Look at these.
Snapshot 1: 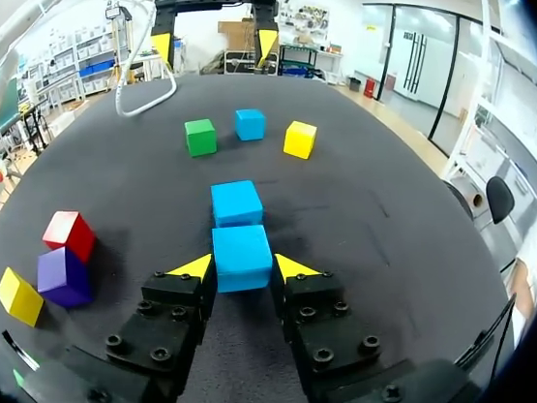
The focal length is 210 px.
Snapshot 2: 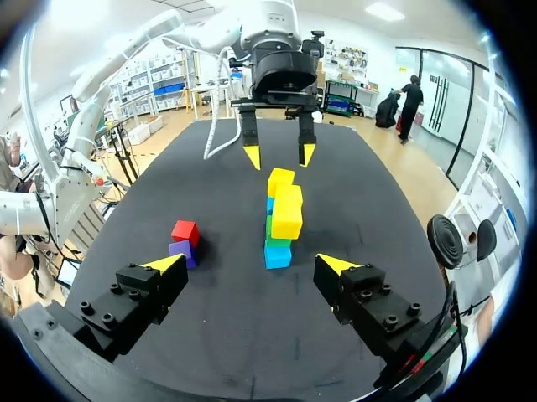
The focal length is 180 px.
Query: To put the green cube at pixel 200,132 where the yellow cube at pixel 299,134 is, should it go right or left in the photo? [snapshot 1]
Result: right
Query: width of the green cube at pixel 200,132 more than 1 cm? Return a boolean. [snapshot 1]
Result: true
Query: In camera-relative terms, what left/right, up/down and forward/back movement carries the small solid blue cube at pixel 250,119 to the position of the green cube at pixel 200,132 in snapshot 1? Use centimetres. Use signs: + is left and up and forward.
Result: (5.2, -2.2, -3.0)
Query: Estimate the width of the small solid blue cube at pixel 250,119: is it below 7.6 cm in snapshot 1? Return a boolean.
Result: true
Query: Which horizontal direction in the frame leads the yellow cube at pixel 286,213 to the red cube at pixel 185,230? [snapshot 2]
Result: left
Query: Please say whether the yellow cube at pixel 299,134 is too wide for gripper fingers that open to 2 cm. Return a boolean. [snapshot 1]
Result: true
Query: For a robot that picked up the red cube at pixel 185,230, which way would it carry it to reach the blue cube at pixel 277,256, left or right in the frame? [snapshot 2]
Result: right
